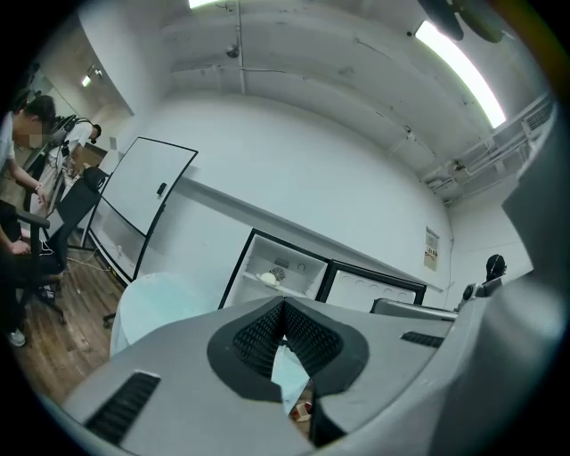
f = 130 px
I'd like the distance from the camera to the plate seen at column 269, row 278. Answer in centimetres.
62.5 centimetres.
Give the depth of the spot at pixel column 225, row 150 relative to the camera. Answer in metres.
1.213 metres.
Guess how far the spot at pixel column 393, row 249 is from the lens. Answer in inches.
48.0 inches.
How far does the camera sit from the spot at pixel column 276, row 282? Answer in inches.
25.4 inches.
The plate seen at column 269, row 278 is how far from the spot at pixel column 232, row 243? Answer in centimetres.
67.6 centimetres.
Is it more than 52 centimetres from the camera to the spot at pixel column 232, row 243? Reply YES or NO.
YES.
